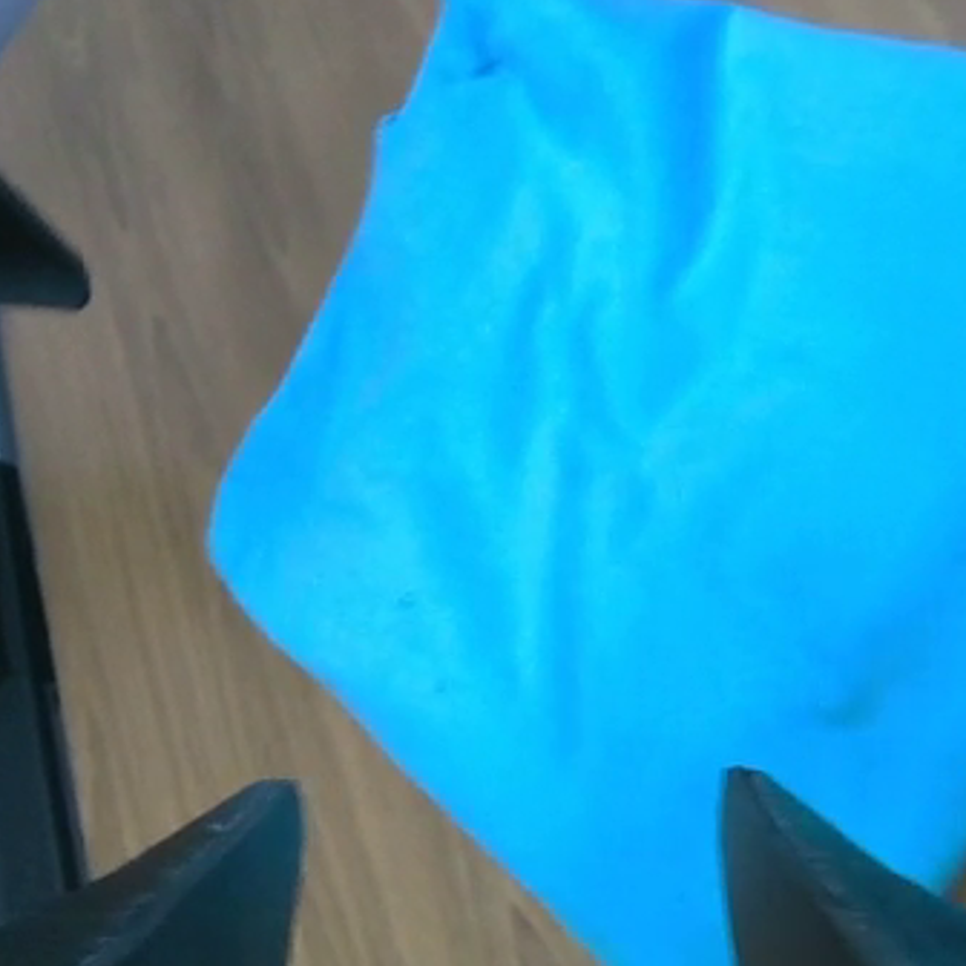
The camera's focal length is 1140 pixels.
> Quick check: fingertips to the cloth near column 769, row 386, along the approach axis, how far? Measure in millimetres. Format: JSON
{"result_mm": 124}
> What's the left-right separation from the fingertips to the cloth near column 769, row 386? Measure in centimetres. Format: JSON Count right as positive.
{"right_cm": 5.4}
